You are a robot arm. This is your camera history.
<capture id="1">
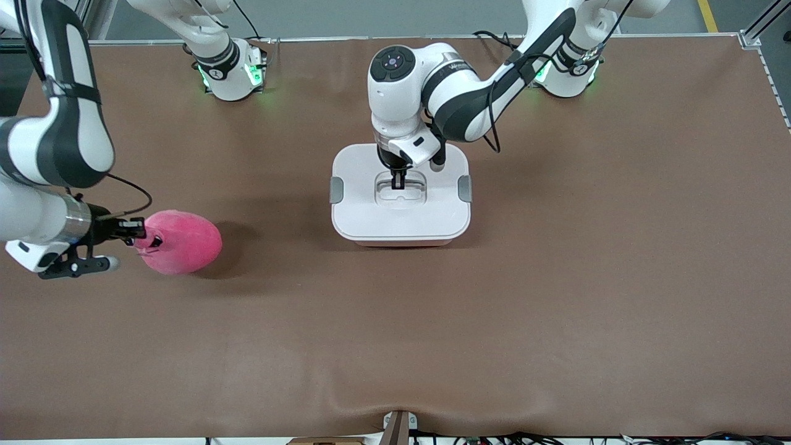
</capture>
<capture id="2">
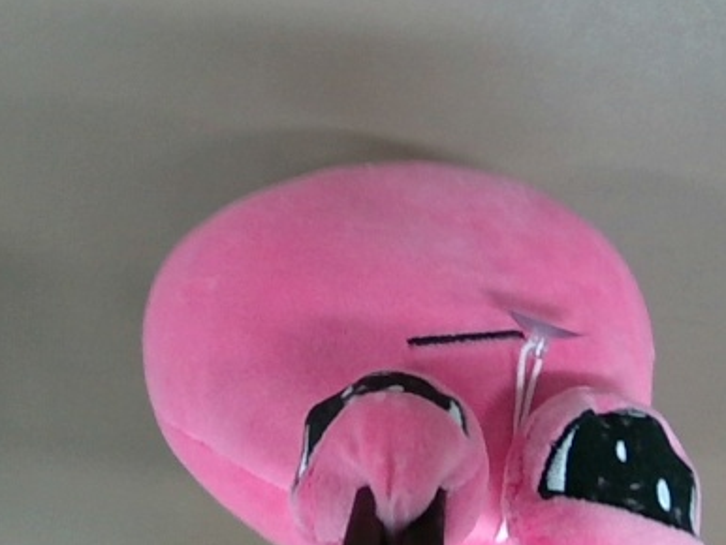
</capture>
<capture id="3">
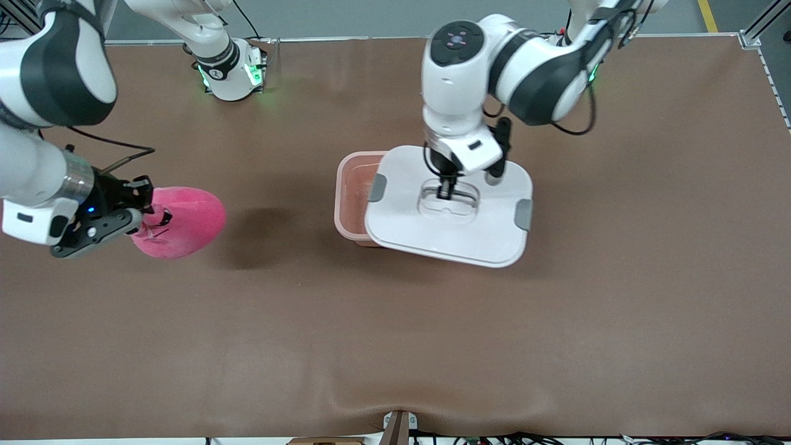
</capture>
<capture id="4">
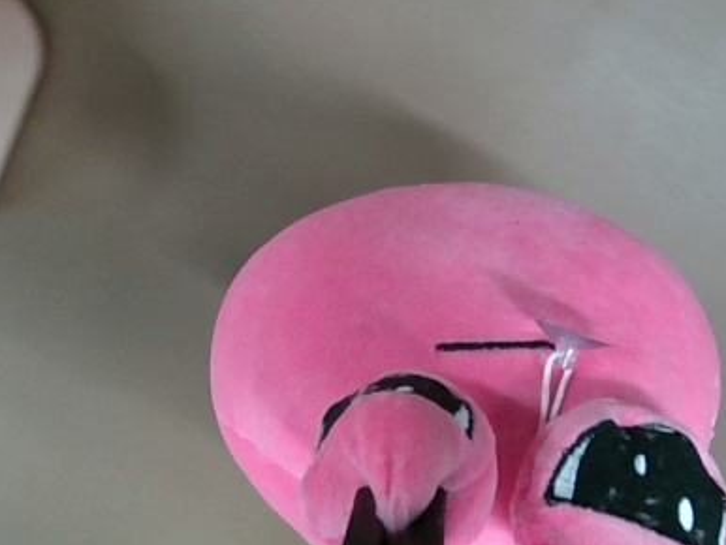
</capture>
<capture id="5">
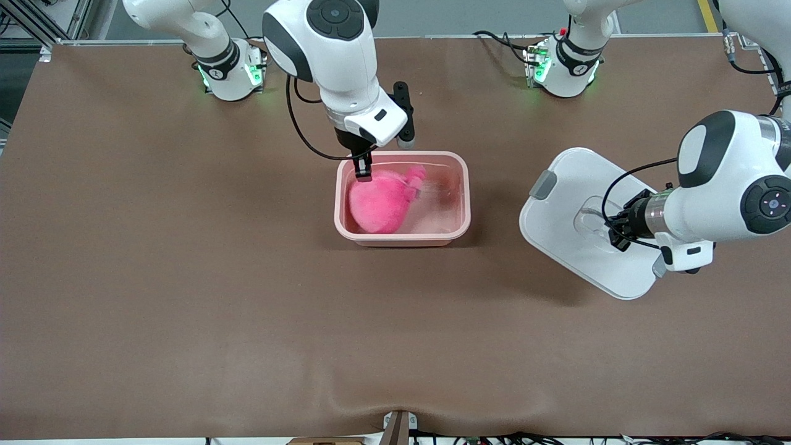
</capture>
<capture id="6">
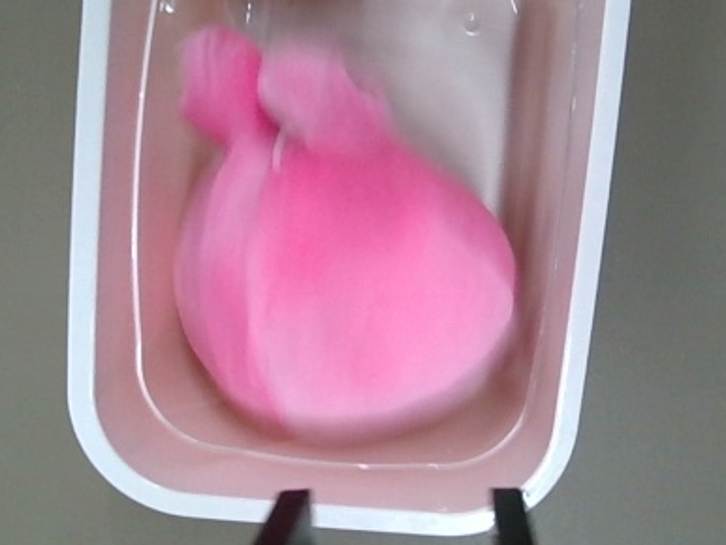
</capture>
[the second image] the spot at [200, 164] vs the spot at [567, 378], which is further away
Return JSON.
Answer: {"result": "spot at [200, 164]"}
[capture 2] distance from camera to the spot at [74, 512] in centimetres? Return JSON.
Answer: {"result_cm": 50}
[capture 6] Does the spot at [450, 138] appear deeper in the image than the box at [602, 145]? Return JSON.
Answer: {"result": true}
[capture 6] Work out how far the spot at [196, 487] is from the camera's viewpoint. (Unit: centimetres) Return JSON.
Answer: {"result_cm": 35}
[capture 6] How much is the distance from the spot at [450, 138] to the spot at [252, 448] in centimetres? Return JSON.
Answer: {"result_cm": 22}
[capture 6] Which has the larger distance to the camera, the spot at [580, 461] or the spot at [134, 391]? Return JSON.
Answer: {"result": "spot at [580, 461]"}
